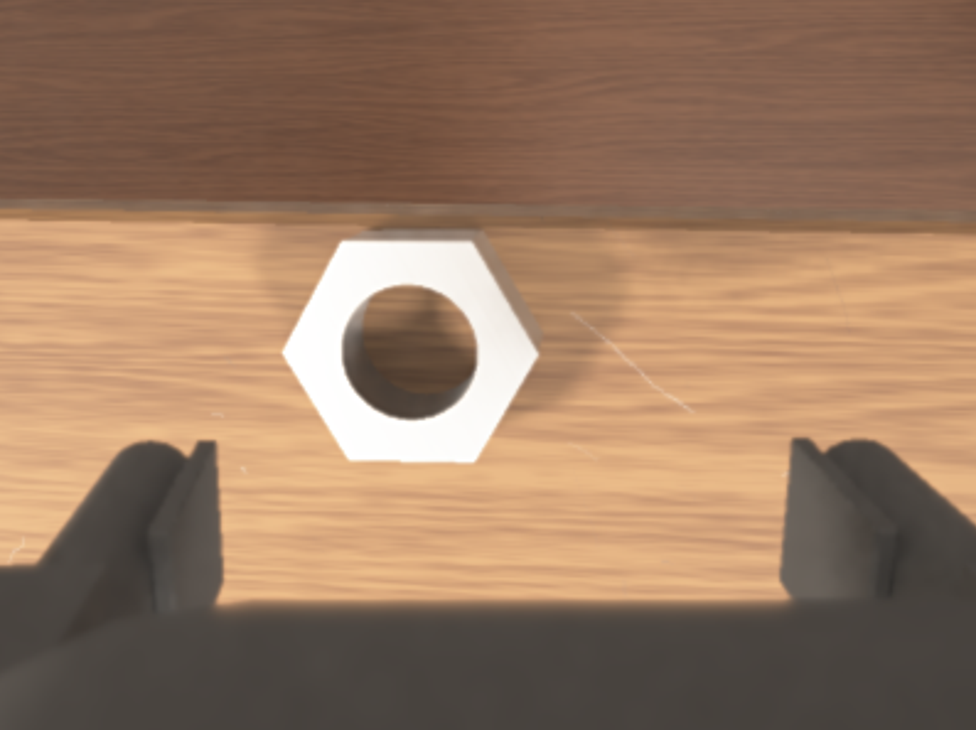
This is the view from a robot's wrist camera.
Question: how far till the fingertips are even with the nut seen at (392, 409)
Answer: About 6.2 centimeters.

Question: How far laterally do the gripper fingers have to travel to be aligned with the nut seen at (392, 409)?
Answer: Left 1.5 centimeters.

